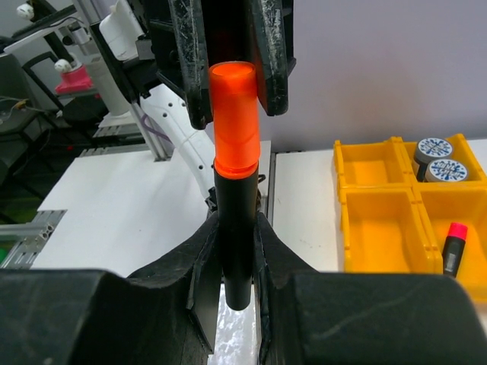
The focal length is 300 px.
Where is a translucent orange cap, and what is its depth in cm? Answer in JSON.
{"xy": [232, 79], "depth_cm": 8.8}
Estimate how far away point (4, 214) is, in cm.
194.4
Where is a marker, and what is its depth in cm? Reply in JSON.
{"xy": [453, 247], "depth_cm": 48.2}
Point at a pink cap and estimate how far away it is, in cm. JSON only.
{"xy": [459, 230], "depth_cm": 50.1}
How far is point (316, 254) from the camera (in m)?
0.54
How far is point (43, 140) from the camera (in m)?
2.57
